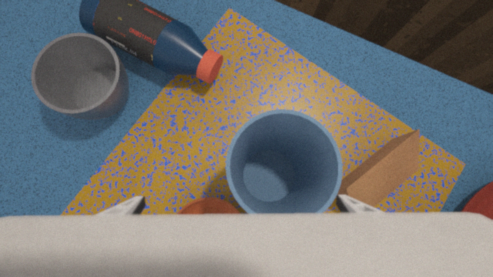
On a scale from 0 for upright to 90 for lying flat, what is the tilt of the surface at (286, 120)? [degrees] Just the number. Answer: 8
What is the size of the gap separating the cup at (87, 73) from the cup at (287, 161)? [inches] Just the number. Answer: 4.6
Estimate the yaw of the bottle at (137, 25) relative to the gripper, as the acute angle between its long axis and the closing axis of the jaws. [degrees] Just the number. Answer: 28
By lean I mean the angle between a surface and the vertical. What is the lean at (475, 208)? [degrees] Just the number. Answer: 70
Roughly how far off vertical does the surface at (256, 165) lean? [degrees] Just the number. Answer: 90
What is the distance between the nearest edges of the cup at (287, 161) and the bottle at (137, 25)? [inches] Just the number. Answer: 2.9
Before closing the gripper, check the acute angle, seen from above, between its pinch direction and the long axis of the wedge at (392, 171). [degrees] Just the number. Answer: 37
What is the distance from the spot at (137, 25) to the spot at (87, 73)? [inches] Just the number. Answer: 3.3
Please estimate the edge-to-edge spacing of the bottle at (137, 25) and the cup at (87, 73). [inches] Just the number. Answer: 0.3
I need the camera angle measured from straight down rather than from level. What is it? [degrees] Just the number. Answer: 11
